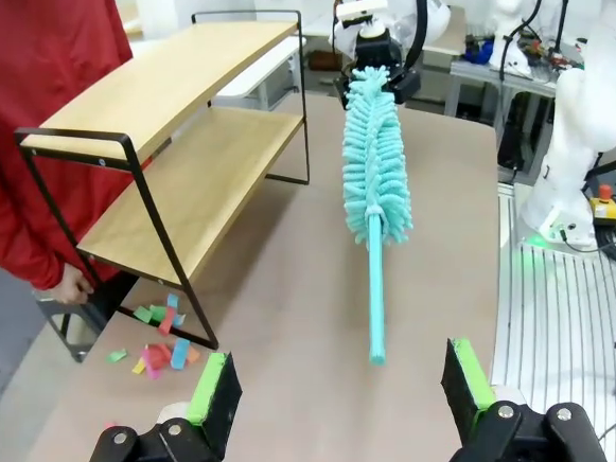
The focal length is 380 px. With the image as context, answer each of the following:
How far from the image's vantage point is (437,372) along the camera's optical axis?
498 millimetres

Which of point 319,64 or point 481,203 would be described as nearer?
point 481,203

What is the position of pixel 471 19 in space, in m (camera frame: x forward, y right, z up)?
(2.514, 1.268, 1.670)

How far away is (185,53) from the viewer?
0.47 m

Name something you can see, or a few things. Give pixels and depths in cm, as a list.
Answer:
- shelf [183,119]: 35.8 cm

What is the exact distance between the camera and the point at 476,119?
7.940 ft

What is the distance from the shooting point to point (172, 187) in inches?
21.94

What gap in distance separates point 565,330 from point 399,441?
493mm

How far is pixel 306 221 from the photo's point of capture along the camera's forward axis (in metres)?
0.72

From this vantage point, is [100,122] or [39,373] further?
[39,373]

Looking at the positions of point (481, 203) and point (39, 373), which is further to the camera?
point (39, 373)

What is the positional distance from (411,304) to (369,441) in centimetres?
22.7

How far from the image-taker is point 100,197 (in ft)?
2.28

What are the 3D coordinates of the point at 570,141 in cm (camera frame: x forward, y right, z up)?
(68.4, 56.9, 19.9)

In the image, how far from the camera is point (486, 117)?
2421 millimetres

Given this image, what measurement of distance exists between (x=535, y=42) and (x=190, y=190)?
234.8 centimetres

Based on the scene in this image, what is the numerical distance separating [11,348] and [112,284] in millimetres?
1245

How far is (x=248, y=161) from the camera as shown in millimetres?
586
